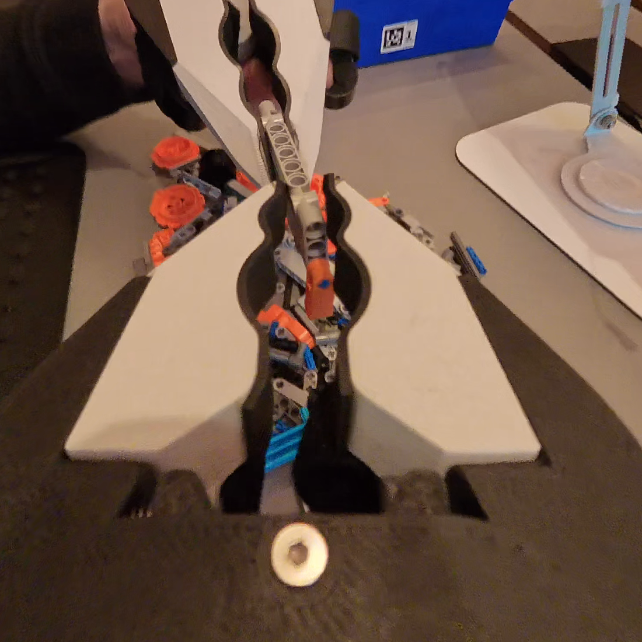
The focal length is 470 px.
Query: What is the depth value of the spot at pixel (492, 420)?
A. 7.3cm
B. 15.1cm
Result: A
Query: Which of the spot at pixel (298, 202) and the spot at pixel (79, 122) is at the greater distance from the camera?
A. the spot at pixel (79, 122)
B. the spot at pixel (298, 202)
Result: A
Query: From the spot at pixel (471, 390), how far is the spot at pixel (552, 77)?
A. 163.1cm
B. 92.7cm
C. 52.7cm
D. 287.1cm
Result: C
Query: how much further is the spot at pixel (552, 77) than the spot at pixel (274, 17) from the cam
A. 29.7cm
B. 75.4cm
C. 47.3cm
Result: A
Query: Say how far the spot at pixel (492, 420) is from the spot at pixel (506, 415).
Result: 0.2cm
